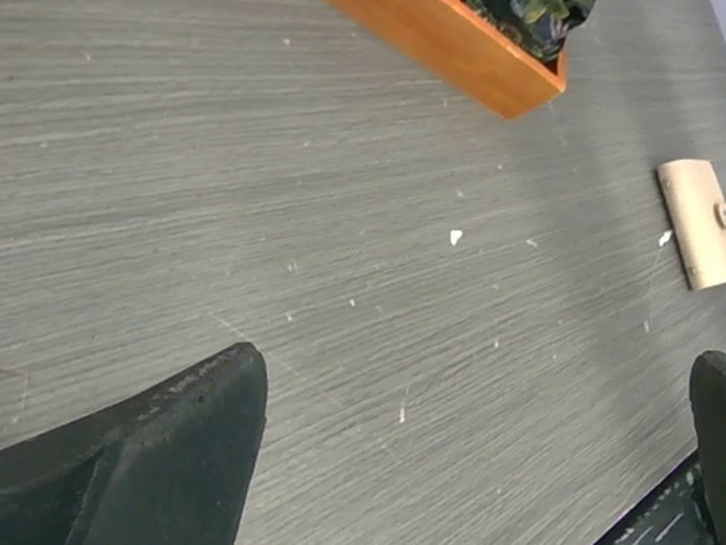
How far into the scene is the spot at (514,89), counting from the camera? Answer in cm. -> 41.0 cm
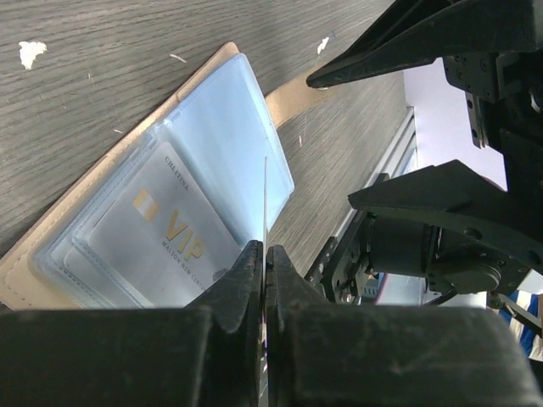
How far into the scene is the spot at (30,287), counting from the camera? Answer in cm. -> 11.3 cm
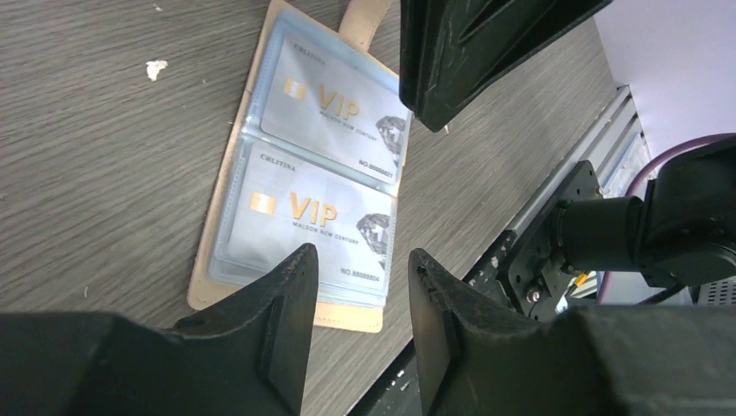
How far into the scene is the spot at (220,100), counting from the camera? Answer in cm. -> 17.3 cm
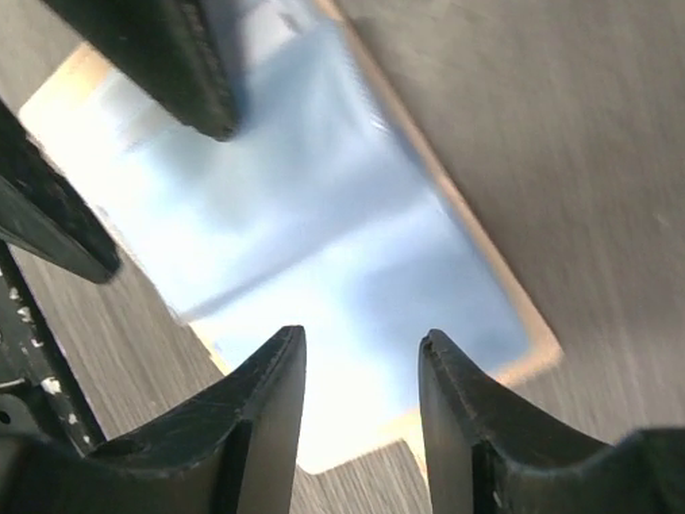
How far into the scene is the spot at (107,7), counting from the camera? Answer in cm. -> 14.1 cm
